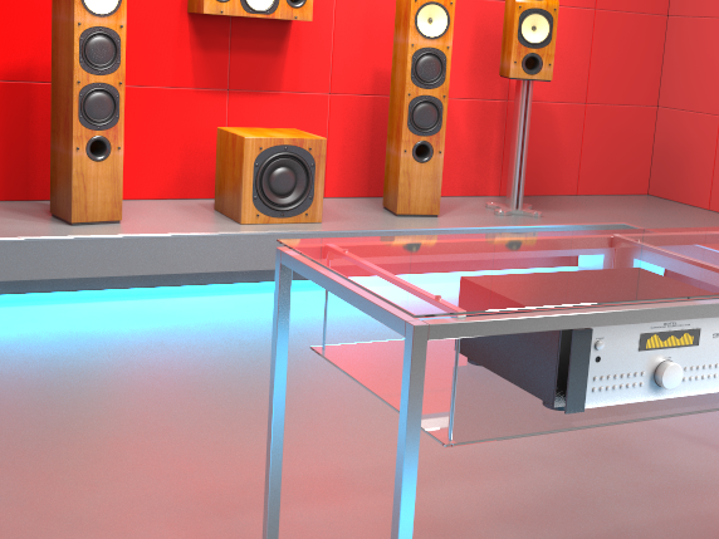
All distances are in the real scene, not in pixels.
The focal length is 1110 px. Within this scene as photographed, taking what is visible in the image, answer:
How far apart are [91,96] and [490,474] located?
90.4 inches

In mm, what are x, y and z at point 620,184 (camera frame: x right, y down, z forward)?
(1455, -477, 6136)

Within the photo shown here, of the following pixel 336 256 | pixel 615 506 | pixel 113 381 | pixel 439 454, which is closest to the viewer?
pixel 336 256

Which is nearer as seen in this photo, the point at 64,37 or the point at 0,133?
the point at 64,37

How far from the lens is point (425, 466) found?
285 centimetres

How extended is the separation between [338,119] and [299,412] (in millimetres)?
2416

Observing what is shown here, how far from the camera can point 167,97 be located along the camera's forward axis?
16.3ft

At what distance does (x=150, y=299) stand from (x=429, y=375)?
2.47 metres

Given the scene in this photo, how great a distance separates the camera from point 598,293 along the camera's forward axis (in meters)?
1.81

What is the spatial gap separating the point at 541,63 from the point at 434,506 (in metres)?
2.96

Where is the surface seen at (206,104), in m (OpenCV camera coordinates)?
(-0.68, -0.74, 5.03)

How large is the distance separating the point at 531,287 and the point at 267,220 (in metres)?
2.88

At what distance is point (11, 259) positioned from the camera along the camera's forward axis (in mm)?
4046

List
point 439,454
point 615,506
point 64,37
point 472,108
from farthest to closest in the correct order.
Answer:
point 472,108
point 64,37
point 439,454
point 615,506

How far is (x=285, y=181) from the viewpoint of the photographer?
15.1ft

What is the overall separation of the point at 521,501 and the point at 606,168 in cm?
371

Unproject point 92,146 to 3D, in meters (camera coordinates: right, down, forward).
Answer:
(-1.07, -0.50, 4.55)

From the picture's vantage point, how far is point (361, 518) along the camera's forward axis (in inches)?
99.8

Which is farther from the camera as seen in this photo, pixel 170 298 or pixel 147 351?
pixel 170 298

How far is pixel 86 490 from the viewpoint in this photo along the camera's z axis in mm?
2609

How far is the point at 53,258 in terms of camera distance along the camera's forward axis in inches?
162

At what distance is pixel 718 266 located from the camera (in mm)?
2084

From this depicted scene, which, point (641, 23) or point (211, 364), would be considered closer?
point (211, 364)
